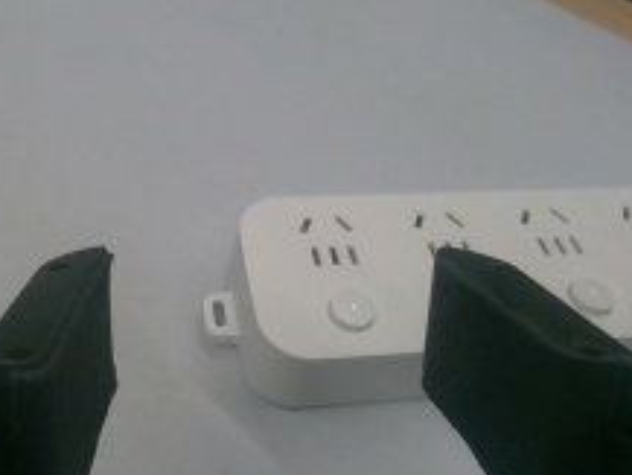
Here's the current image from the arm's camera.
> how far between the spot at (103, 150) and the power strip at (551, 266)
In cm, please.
Somewhere around 18 centimeters.
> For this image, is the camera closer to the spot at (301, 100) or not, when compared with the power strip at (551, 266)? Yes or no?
no
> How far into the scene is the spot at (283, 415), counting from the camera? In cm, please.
About 21 centimeters from the camera.
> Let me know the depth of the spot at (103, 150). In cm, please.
Maybe 27 centimeters.
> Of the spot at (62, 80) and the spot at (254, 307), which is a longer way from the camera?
The spot at (62, 80), it's more distant.
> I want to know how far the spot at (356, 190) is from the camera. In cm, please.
Looks like 28 centimeters.
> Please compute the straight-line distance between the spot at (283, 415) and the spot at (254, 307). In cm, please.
approx 4 centimeters
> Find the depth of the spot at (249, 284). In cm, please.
Depth: 20 centimeters.
